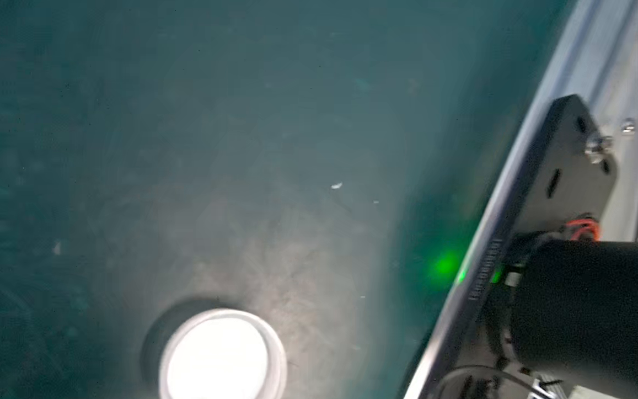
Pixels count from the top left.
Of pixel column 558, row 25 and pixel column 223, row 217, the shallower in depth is pixel column 223, row 217.
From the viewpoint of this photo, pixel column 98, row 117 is 4.2 inches away.
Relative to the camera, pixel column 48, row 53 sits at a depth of 4.0 inches.
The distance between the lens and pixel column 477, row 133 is 7.3 inches.
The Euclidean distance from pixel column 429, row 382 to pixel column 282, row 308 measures 3.5 inches.
